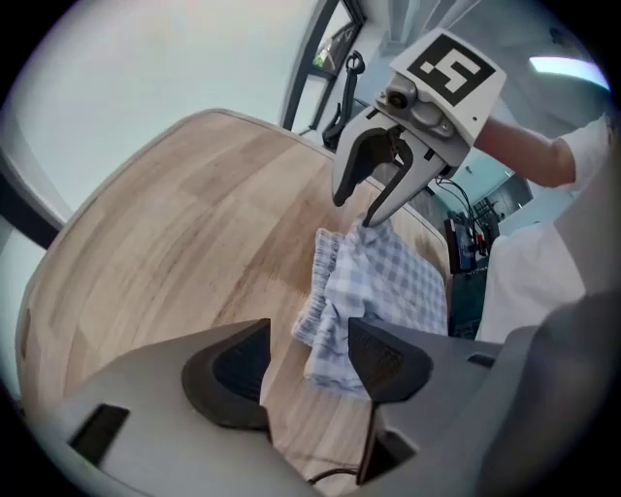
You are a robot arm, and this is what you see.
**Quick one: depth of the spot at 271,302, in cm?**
14.1cm

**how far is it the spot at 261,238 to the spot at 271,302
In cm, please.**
7.4cm

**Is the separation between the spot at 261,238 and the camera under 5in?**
nope

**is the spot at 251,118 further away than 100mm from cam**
yep

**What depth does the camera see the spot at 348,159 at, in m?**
0.137m

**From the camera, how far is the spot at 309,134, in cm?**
174.4cm

